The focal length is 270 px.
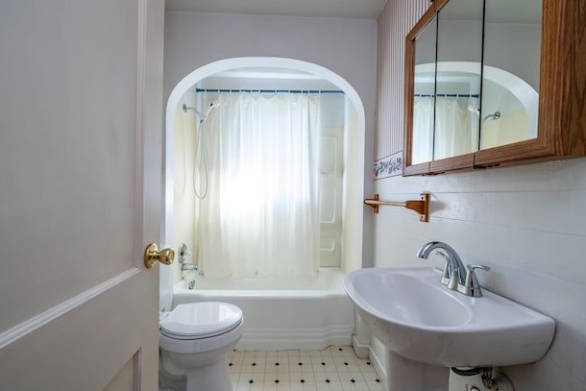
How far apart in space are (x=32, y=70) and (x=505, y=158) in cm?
97

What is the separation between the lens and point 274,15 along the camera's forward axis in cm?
180

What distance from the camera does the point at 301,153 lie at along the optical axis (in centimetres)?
253

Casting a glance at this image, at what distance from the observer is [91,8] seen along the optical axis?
0.45 m

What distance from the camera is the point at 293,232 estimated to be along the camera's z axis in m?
2.51

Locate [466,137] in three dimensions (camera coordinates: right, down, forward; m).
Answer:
(0.60, -0.20, 0.96)

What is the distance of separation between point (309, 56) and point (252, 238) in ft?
5.22

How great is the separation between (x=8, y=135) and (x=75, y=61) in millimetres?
173

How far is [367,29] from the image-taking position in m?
1.85

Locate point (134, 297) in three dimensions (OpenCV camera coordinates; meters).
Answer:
(-0.35, 0.23, 0.60)

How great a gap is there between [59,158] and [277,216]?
85.0 inches

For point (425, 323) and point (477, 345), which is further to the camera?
point (425, 323)

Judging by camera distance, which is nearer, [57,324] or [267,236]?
[57,324]

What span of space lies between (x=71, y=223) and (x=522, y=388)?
1155 mm

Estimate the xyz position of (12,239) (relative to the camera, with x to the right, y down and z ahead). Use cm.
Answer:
(-34, 5, 32)

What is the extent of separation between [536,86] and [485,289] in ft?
2.00

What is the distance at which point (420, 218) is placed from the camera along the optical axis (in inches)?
49.8

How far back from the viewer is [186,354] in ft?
4.25

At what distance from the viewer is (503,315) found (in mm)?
713

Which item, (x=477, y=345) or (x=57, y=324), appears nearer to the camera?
(x=57, y=324)

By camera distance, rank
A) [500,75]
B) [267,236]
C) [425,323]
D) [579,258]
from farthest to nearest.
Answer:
[267,236] > [425,323] > [500,75] > [579,258]

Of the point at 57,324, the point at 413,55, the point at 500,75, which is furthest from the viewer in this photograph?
the point at 413,55

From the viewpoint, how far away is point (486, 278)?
0.89m
